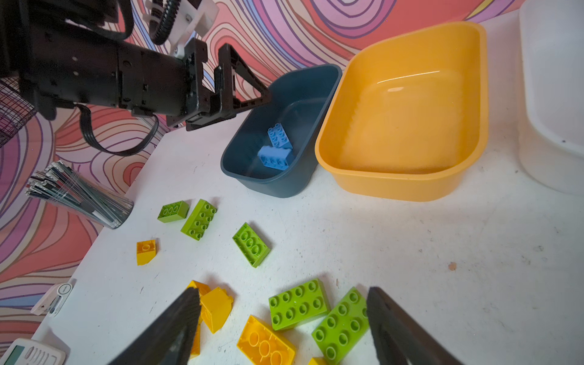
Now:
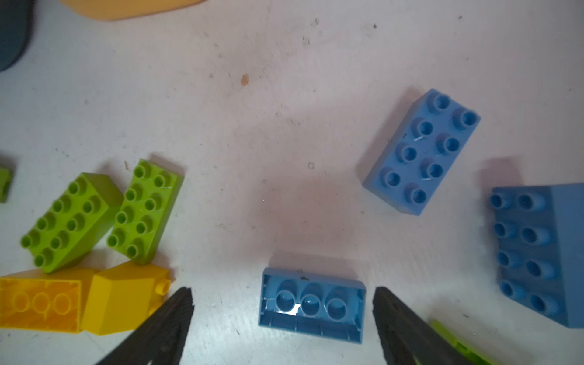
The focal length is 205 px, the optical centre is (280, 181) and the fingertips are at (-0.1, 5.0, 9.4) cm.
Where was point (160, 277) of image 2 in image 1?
out of view
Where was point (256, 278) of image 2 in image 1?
out of view
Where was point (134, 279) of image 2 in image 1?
out of view
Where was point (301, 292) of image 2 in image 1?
out of view
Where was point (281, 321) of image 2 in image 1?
out of view
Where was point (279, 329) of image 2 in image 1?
out of view
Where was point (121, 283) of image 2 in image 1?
out of view
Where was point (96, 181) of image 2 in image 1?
[321, 286]
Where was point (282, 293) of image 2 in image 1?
out of view
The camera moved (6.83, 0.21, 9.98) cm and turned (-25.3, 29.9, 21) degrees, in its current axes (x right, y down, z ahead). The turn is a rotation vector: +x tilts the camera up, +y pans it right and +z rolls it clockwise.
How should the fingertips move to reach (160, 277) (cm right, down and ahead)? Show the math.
In image 1: out of view, so can't triangulate
Depth ≈ 14.1 cm
Right of the camera ≈ -8.3 cm
Down from the camera ≈ 6.2 cm
Offset = (right, down, depth) - fingertips = (-8.3, 6.2, 14.1) - (-0.1, 5.0, 9.4) = (-8.2, 1.2, 4.7) cm
Between the fingers? no
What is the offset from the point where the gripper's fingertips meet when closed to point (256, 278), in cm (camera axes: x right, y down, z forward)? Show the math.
In image 1: out of view, so can't triangulate
Depth ≈ 14.4 cm
Right of the camera ≈ -1.7 cm
Down from the camera ≈ 6.4 cm
Offset = (right, down, depth) - fingertips = (-1.7, 6.4, 14.4) - (-0.1, 5.0, 9.4) = (-1.6, 1.4, 5.0) cm
Between the fingers? no
